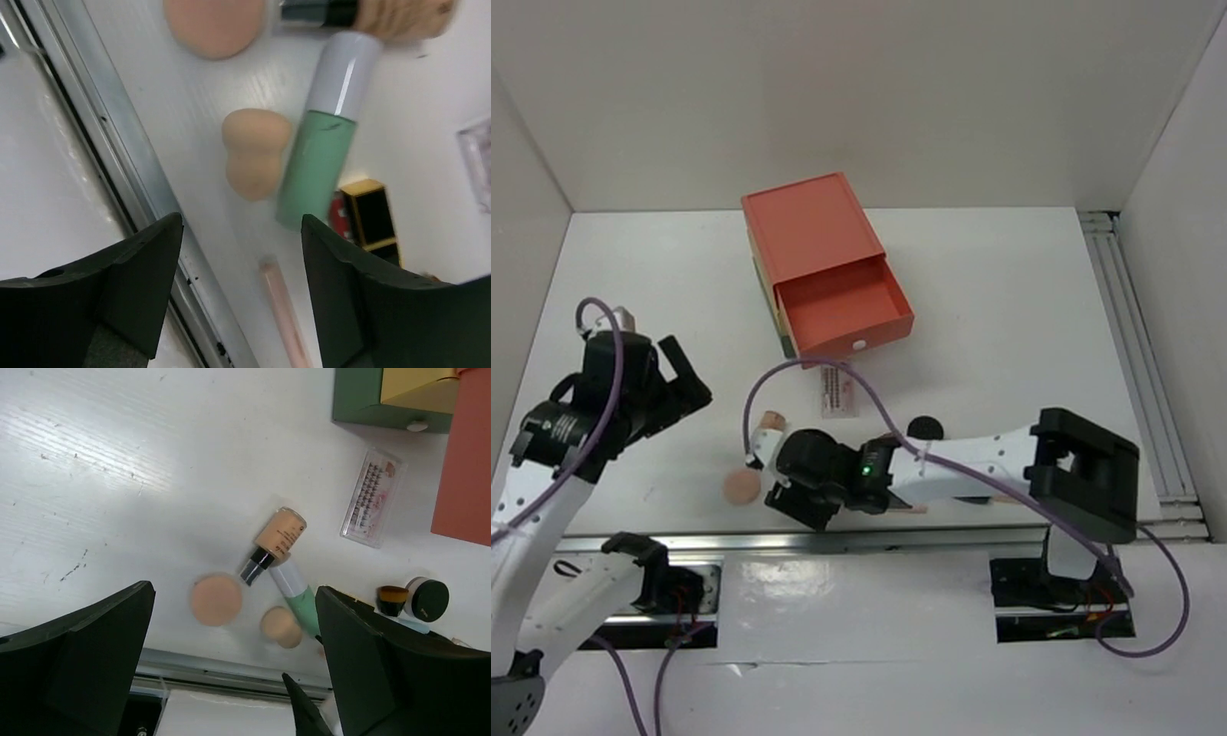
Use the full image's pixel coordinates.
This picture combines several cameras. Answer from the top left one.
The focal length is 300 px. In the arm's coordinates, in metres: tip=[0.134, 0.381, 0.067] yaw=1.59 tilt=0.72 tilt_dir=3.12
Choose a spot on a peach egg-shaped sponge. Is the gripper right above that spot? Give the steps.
Peach egg-shaped sponge: at (254, 157)
Spot straight below the gripper: (241, 197)
Offset right in the picture ≈ 0.008 m
Offset up in the picture ≈ 0.029 m
Picture right, in the arm's axes = (cos(yaw), sin(yaw)) = (cos(1.59), sin(1.59)) = (-0.019, 1.000)
Picture up, in the arm's axes = (-sin(yaw), cos(yaw)) = (-1.000, -0.019)
Move = offset right · picture right + offset up · picture up = 0.008 · (-0.019, 1.000) + 0.029 · (-1.000, -0.019) = (-0.029, 0.007) m
New position = tip + move = (0.134, 0.381) + (-0.029, 0.007) = (0.105, 0.388) m
Distance to move = √((-0.029)² + 0.007²) = 0.030 m
Lined up (within 0.02 m)? 0.030 ≥ 0.02, so no
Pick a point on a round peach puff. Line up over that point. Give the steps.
Round peach puff: at (216, 23)
Spot straight below the gripper: (241, 197)
Offset right in the picture ≈ -0.015 m
Offset up in the picture ≈ 0.108 m
Picture right, in the arm's axes = (cos(yaw), sin(yaw)) = (cos(1.59), sin(1.59)) = (-0.019, 1.000)
Picture up, in the arm's axes = (-sin(yaw), cos(yaw)) = (-1.000, -0.019)
Move = offset right · picture right + offset up · picture up = -0.015 · (-0.019, 1.000) + 0.108 · (-1.000, -0.019) = (-0.108, -0.017) m
New position = tip + move = (0.134, 0.381) + (-0.108, -0.017) = (0.026, 0.364) m
Distance to move = √((-0.108)² + (-0.017)²) = 0.109 m
Lined up to begin with (within 0.02 m)? 0.109 ≥ 0.02, so no
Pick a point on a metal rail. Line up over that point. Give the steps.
Metal rail: at (116, 154)
Spot straight below the gripper: (241, 197)
Offset right in the picture ≈ -0.084 m
Offset up in the picture ≈ 0.030 m
Picture right, in the arm's axes = (cos(yaw), sin(yaw)) = (cos(1.59), sin(1.59)) = (-0.019, 1.000)
Picture up, in the arm's axes = (-sin(yaw), cos(yaw)) = (-1.000, -0.019)
Move = offset right · picture right + offset up · picture up = -0.084 · (-0.019, 1.000) + 0.030 · (-1.000, -0.019) = (-0.028, -0.085) m
New position = tip + move = (0.134, 0.381) + (-0.028, -0.085) = (0.106, 0.296) m
Distance to move = √((-0.028)² + (-0.085)²) = 0.089 m
Lined up to begin with (within 0.02 m)? 0.089 ≥ 0.02, so no
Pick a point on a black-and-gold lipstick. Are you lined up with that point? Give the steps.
Black-and-gold lipstick: at (372, 215)
Spot straight below the gripper: (241, 197)
Offset right in the picture ≈ 0.082 m
Offset up in the picture ≈ -0.008 m
Picture right, in the arm's axes = (cos(yaw), sin(yaw)) = (cos(1.59), sin(1.59)) = (-0.019, 1.000)
Picture up, in the arm's axes = (-sin(yaw), cos(yaw)) = (-1.000, -0.019)
Move = offset right · picture right + offset up · picture up = 0.082 · (-0.019, 1.000) + (-0.008) · (-1.000, -0.019) = (0.006, 0.082) m
New position = tip + move = (0.134, 0.381) + (0.006, 0.082) = (0.140, 0.463) m
Distance to move = √(0.006² + 0.082²) = 0.082 m
Lined up (within 0.02 m)? 0.082 ≥ 0.02, so no
